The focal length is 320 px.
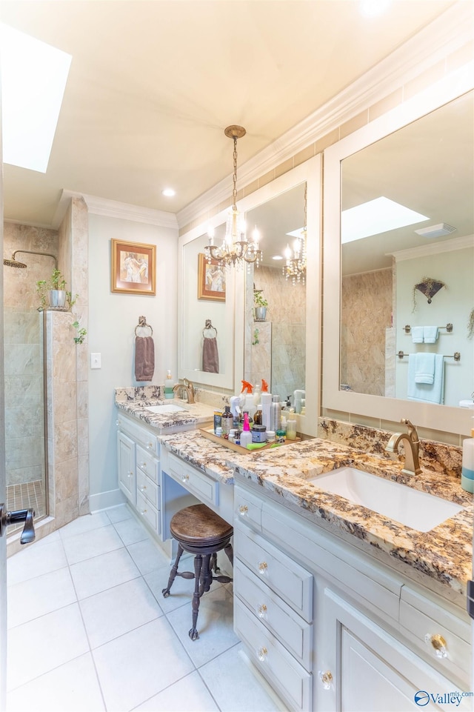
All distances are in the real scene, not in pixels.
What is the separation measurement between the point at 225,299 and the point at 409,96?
154cm

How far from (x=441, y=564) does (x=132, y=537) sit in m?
2.31

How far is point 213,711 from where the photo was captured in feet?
4.14

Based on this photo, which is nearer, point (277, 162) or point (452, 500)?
point (452, 500)

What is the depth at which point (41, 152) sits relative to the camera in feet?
7.00

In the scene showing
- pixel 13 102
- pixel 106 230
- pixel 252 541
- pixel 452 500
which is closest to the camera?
pixel 452 500

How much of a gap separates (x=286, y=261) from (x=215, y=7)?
1.09 meters

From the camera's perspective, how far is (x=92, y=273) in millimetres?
2746

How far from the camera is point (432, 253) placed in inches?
49.6

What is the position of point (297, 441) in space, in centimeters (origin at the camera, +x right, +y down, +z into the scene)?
(33, 47, 179)

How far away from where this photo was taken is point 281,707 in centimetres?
125

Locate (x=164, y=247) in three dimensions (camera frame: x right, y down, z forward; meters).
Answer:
(-0.69, -1.04, 3.10)

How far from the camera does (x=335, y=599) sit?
3.09ft

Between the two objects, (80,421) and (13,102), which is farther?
(80,421)

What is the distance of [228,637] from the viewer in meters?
1.59

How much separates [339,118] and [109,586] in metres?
2.84

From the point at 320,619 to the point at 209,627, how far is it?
95 cm

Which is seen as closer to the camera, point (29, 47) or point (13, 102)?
point (29, 47)

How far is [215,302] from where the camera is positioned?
261 cm

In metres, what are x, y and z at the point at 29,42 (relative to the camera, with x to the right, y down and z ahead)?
(-0.87, -1.31, 1.36)

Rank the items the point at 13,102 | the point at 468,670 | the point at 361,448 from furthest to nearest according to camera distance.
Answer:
the point at 13,102
the point at 361,448
the point at 468,670

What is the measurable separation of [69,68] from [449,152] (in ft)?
5.27

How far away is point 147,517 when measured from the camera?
2.27 metres
